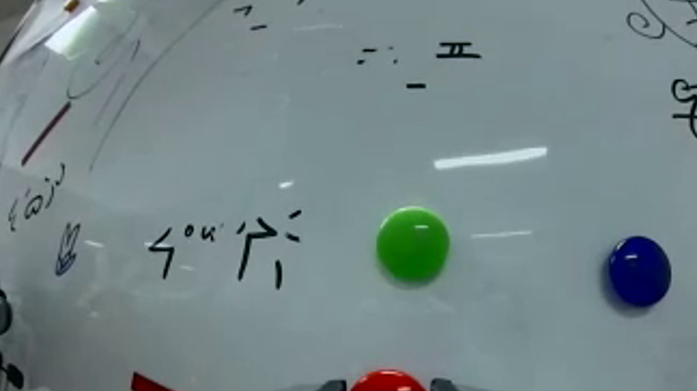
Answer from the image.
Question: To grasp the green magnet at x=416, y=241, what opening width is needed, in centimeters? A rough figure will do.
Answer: approx. 3 centimeters

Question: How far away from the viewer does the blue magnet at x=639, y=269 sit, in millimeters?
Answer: approx. 112 millimeters

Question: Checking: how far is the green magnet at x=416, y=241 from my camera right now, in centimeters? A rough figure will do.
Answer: approx. 13 centimeters

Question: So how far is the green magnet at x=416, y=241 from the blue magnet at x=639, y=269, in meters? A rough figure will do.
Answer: approx. 0.09 meters

